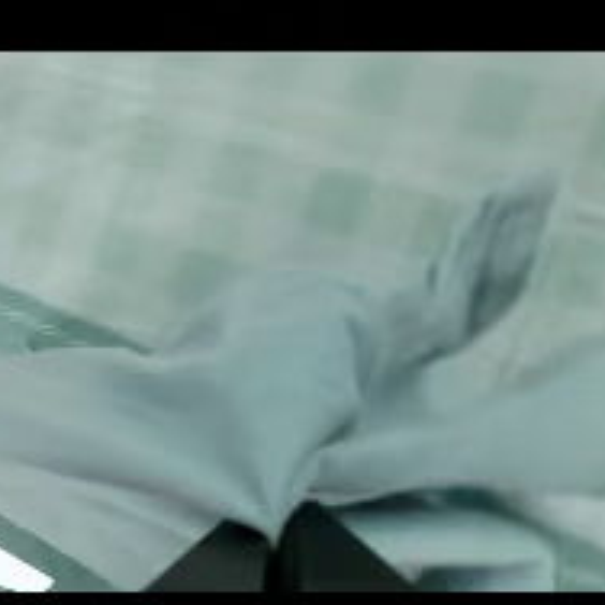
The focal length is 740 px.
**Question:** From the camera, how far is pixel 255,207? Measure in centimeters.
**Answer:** approx. 50.7 cm

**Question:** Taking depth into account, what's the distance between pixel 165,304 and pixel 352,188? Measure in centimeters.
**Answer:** approx. 15.0 cm

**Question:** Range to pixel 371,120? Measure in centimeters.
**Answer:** approx. 48.9 cm

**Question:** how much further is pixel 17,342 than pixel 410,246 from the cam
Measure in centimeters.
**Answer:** approx. 7.8 cm

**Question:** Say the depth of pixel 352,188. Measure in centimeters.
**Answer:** approx. 48.7 cm

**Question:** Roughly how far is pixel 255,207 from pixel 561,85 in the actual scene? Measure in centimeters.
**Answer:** approx. 20.0 cm

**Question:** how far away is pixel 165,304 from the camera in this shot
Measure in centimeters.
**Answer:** approx. 51.3 cm

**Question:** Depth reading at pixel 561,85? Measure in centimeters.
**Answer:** approx. 44.7 cm

